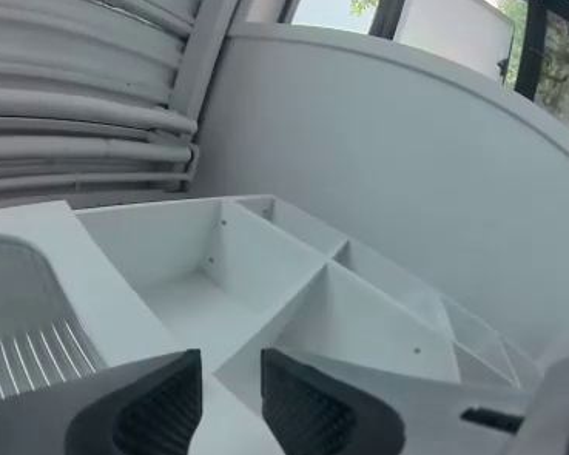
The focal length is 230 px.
Q: Is the surface at 315,43 nearer to the camera than the surface at 91,290, or the other way round?
A: The surface at 91,290
Q: So how far away from us is the surface at 178,40 in this picture?
A: Approximately 1113 millimeters
Q: Please give distance of the surface at 91,290 from the surface at 315,43.
A: Approximately 1316 millimeters
Q: Under 2000 millimeters from the camera, the surface at 281,82?
A: Yes
